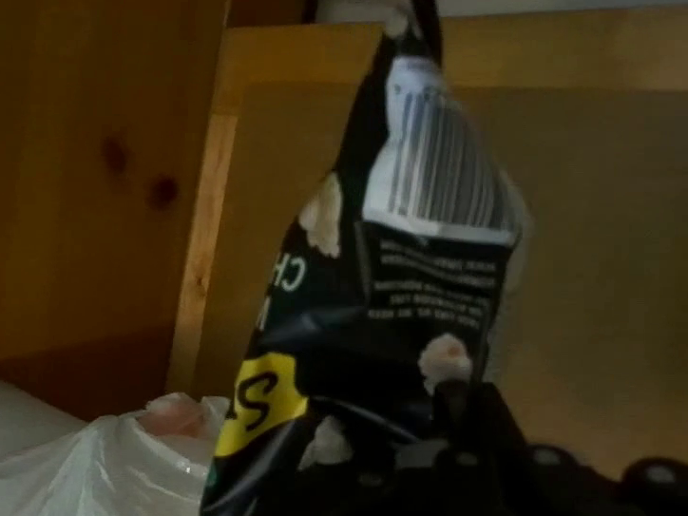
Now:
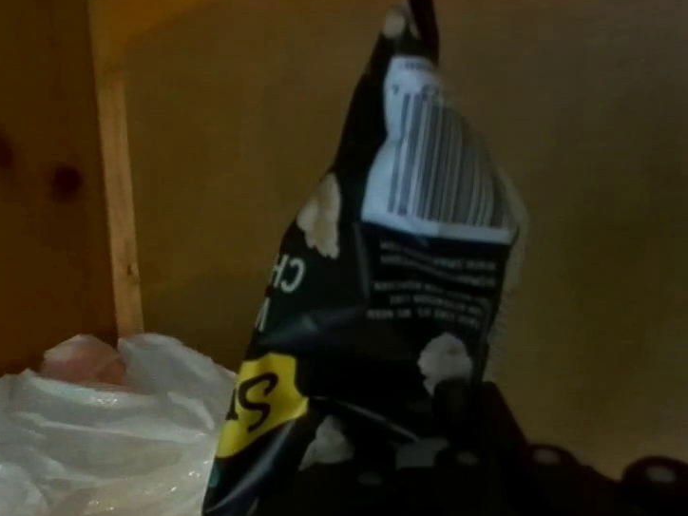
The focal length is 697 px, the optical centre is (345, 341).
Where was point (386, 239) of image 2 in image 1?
moved
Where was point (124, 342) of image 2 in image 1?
[206, 402]
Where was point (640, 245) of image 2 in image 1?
[643, 432]
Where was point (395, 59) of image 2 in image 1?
moved
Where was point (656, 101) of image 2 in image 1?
[687, 325]
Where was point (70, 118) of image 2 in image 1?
[180, 135]
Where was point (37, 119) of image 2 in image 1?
[152, 133]
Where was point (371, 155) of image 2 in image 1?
moved
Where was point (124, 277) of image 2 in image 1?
[195, 287]
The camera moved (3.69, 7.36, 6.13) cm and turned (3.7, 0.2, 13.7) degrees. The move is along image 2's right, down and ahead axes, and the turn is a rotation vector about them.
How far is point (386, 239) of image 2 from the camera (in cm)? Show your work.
In image 1: it moved, so can't triangulate
Depth by eye ≈ 13.8 cm
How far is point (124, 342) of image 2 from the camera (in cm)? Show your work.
In image 1: (206, 402)
Lens distortion: small
Without the rotation = (206, 402) rotated by (-3.7, -0.2, -13.7) degrees = (226, 479)
Disparity in y = 479 − 342 = 137 px
Pixels from centre = 479 − 341 = 138 px
Depth = (focal length × move down − pixels from centre × move ahead) ÷ disparity = (697 × 7.36 − 138 × 6.13) ÷ 137 = (5129.92 − 845.94) ÷ 137 = 4283.98 ÷ 137 = 31.3 cm
